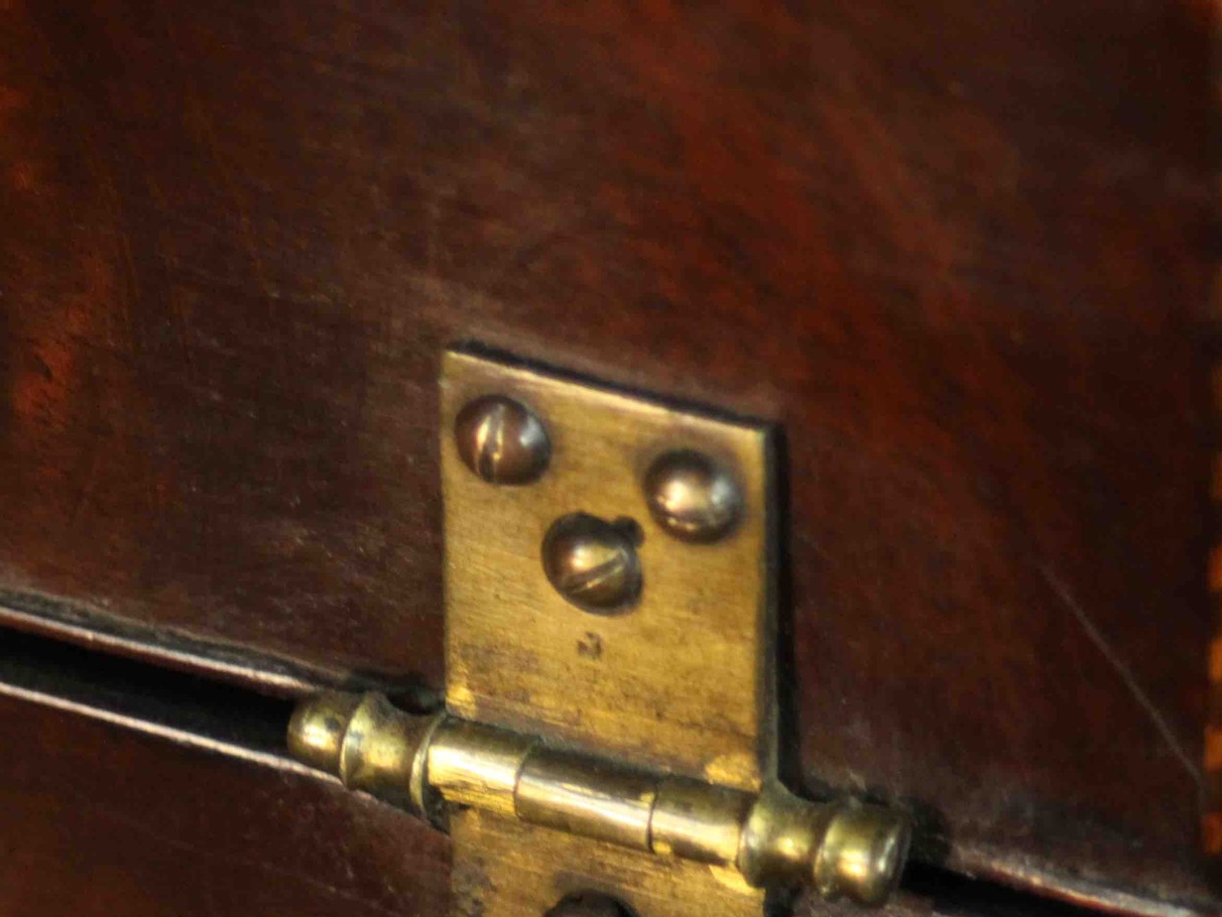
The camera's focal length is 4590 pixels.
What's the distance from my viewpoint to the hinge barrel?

About 284 mm

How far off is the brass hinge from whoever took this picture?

About 286 mm

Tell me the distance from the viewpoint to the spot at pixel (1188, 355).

About 258 mm

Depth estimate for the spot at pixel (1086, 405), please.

About 262 mm

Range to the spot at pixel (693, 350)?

About 275 mm

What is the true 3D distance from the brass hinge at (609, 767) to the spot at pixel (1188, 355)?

About 46 mm

